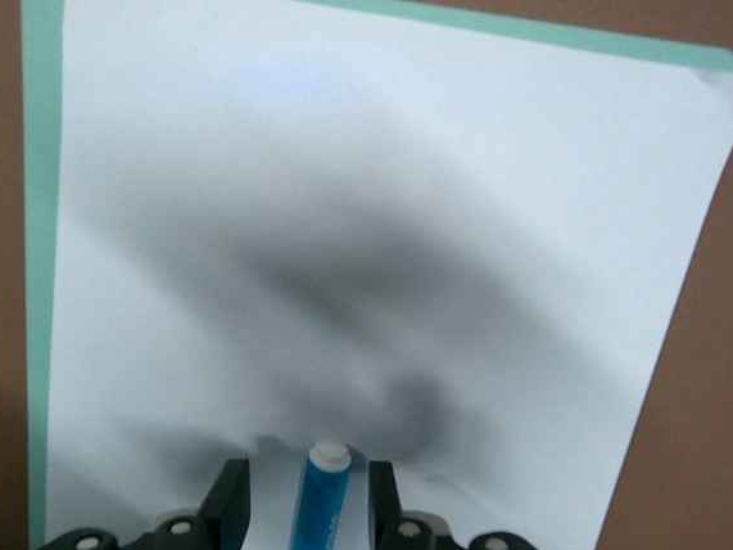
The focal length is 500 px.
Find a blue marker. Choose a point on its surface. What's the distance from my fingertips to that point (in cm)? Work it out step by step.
Where the fingertips would meet: pixel (311, 491), depth ≈ 16.4 cm
Blue marker: pixel (322, 482), depth ≈ 17.4 cm
Ahead = object depth − fingertip depth = 17.4 − 16.4 = 1.0 cm
Right of the fingertips ≈ 0.3 cm
Down from the fingertips ≈ 0.1 cm
Distance = √(ahead² + right² + down²) = √(1.0² + 0.3² + 0.1²) = 1.0 cm
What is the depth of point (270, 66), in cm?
15.5
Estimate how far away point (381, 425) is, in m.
0.181
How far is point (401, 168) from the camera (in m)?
0.160
